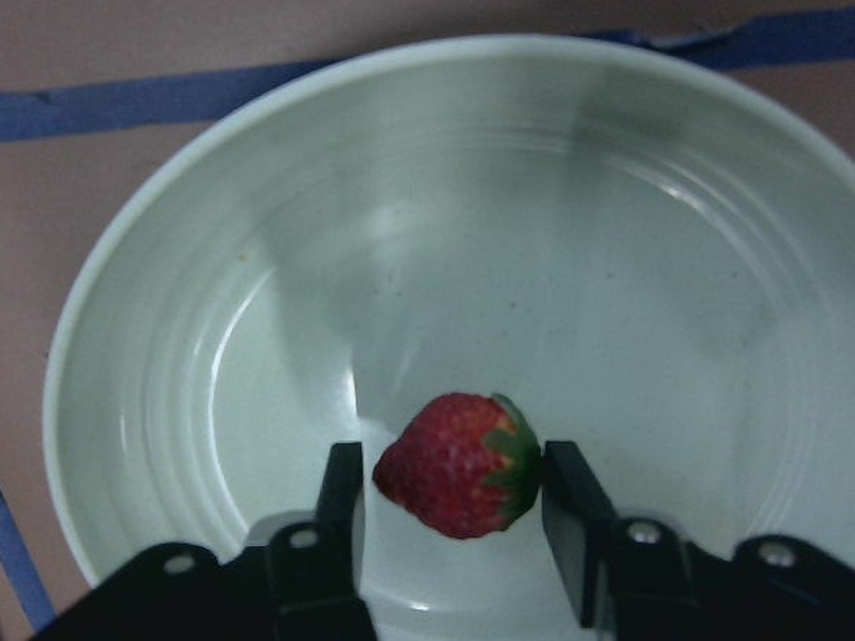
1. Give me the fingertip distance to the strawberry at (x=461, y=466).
About 23 millimetres.
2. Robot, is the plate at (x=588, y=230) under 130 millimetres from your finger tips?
Yes.
